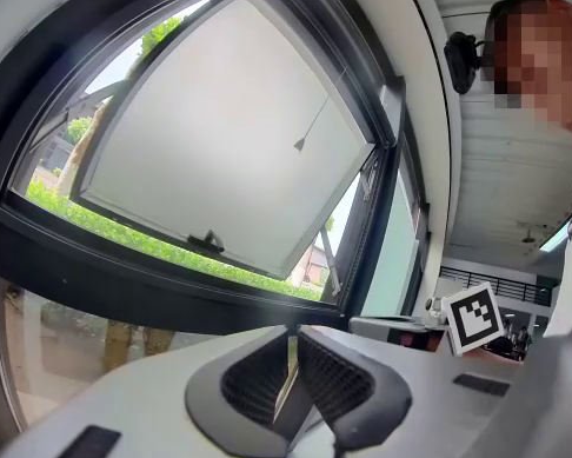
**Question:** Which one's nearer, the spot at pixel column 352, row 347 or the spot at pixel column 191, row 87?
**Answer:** The spot at pixel column 352, row 347.

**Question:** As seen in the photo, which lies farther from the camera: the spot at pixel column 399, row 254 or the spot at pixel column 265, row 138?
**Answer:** The spot at pixel column 399, row 254.

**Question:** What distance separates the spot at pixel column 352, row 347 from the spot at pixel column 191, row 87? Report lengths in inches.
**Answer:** 23.9 in.

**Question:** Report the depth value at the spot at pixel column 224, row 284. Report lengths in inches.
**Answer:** 10.9 in.

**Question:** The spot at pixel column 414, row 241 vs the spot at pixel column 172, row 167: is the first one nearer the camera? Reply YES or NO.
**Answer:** NO.

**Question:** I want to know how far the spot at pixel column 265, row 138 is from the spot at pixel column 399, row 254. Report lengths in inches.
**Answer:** 57.1 in.

